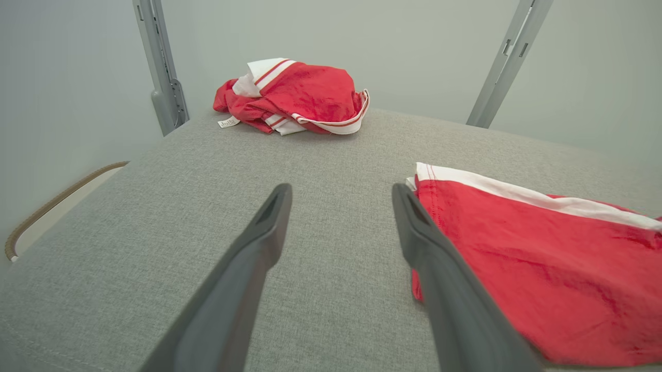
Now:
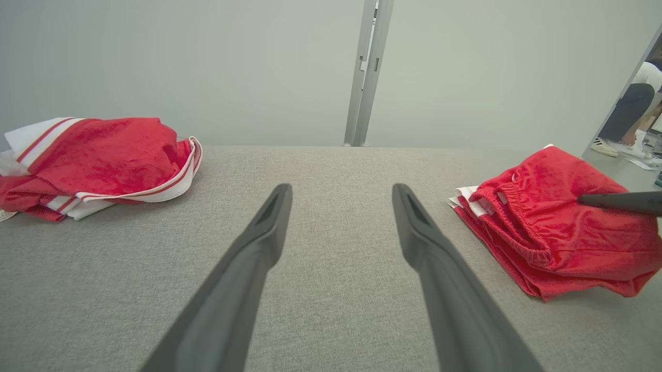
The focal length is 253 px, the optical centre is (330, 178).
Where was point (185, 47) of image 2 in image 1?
[342, 16]
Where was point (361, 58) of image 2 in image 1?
[508, 41]
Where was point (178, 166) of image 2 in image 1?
[355, 110]
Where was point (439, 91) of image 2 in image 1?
[591, 89]
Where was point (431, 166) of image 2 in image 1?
[575, 160]
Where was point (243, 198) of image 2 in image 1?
[397, 146]
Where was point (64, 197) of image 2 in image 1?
[278, 116]
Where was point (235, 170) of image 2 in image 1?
[386, 125]
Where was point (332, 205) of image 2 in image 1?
[476, 169]
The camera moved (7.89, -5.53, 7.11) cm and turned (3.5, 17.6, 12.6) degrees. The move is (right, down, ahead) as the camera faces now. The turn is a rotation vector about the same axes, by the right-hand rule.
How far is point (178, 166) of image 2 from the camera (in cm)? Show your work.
Same point in image 1: (355, 110)
Lens distortion: small
With the camera's turn undone = (355, 110) rotated by (-3.5, -17.6, -12.6) degrees = (263, 130)
Parallax in x = 263 - 178 = 85 px
Pixels from centre = 263 - 330 = -67 px
Depth = (focal length * move right - pixels from centre * move ahead) / parallax = (253 * 7.89 - (-67) * 7.11) / 85 = (1996.17 - (-476.37)) / 85 = 2472.54 / 85 = 29.1 cm
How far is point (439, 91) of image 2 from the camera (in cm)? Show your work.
Same point in image 1: (591, 89)
Lens distortion: too large to triangulate
Depth: about 79.1 cm
